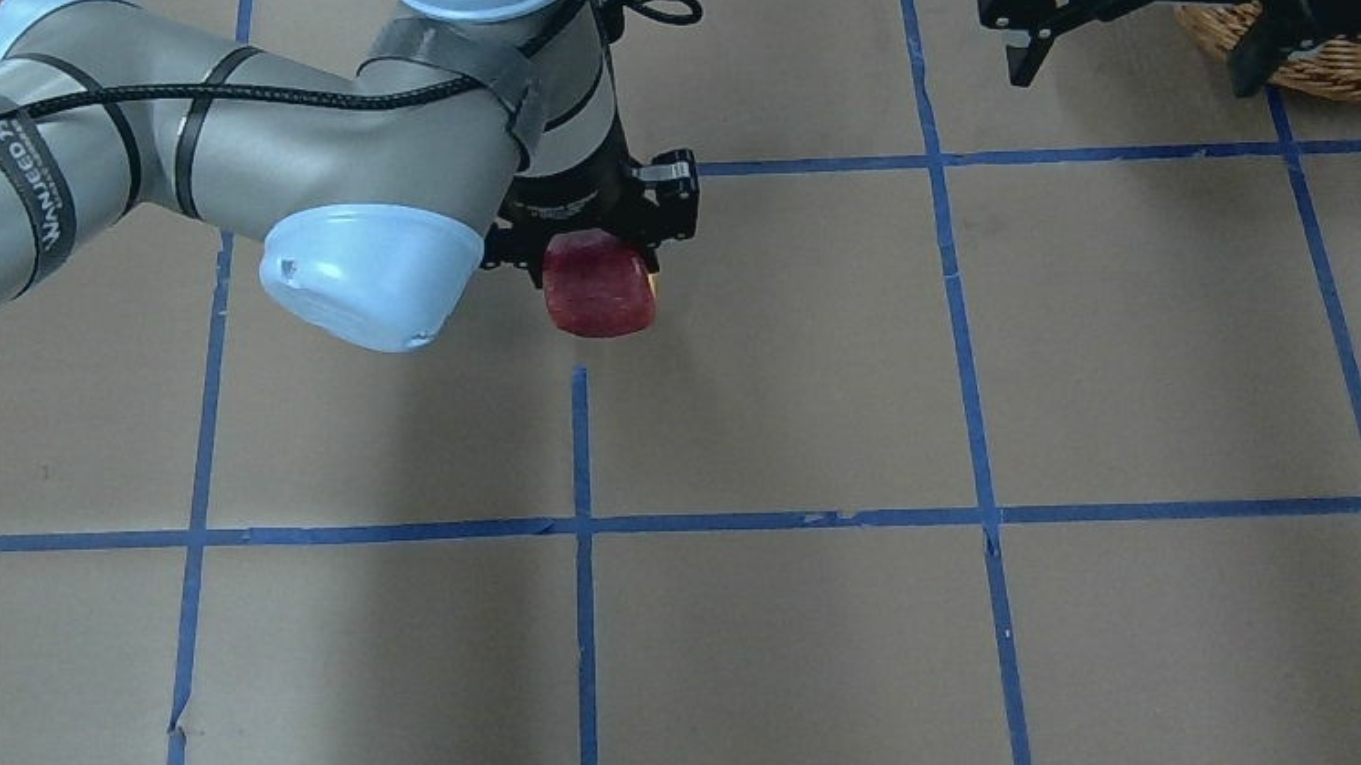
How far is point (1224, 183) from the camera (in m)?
0.857
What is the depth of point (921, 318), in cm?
82.8
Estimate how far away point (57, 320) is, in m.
0.860
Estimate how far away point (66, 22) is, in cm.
51.1
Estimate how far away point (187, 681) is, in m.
0.758
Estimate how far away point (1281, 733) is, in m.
0.718
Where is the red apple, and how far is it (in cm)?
(596, 283), 75.3 cm
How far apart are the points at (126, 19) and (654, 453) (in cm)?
43.7
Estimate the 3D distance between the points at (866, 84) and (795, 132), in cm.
6.4
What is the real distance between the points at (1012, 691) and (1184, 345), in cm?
24.5
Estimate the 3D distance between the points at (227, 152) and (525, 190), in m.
0.177
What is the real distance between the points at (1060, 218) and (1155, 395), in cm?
12.8
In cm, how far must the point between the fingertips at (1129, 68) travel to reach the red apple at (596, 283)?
32.3
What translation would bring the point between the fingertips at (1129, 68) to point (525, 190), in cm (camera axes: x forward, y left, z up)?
8.8, 25.7, -5.1
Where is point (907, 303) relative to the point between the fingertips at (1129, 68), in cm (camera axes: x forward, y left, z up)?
29.3, 1.2, -12.5
